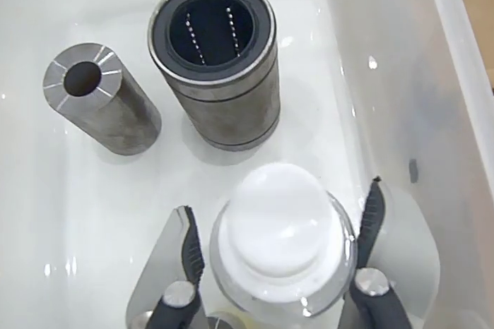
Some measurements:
- For a two-finger grasp, how wide is the smaller steel sleeve?
- 3.7 centimetres
- What distance separates the bin from the camera?
- 9.6 centimetres
- Range to the smaller steel sleeve?
- 15.0 centimetres
